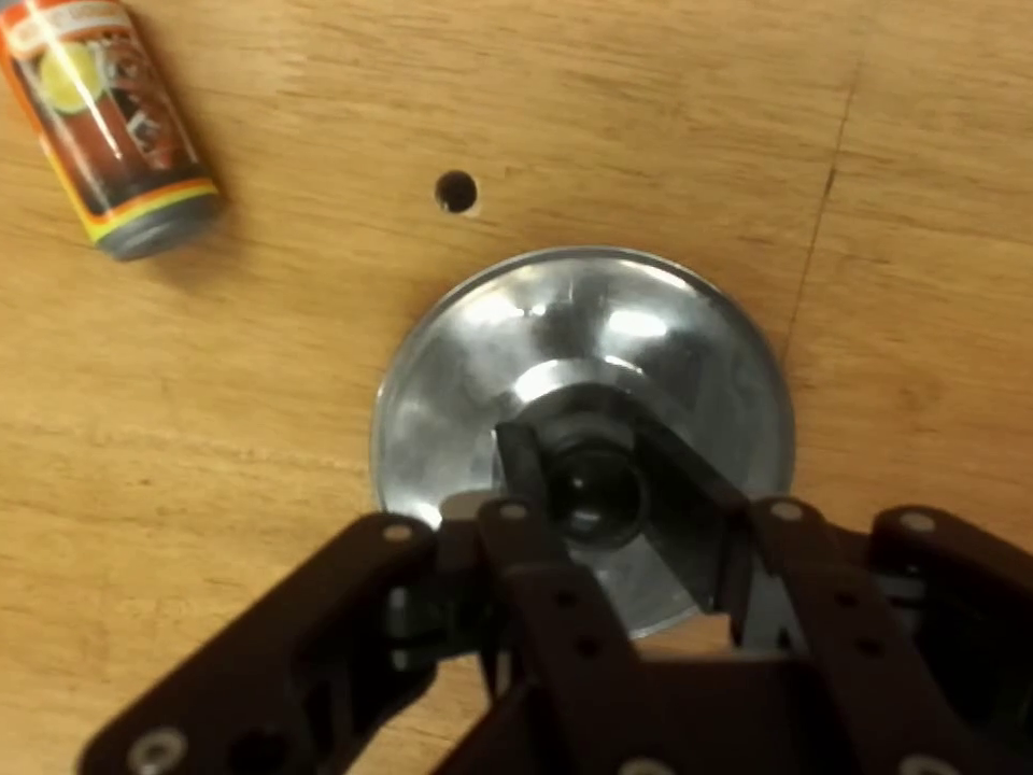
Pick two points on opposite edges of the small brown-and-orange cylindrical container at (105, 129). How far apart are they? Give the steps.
Real size ≈ 2.8 cm
Opposite edges: (41, 142), (162, 78)
Size in pixels = √((162 - 41)² + (142 - 78)²) = 137 px
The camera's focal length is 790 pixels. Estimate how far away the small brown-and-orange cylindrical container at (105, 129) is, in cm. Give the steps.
Distance from the camera = focal length × real size / size in pixels = 790 × 2.8 / 137 = 16.1 cm
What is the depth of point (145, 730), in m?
0.081
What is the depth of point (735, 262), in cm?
17.7
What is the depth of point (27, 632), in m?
0.220
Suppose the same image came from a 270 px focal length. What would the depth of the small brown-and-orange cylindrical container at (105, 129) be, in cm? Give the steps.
Distance from the camera = focal length × real size / size in pixels = 270 × 2.8 / 137 = 5.5 cm
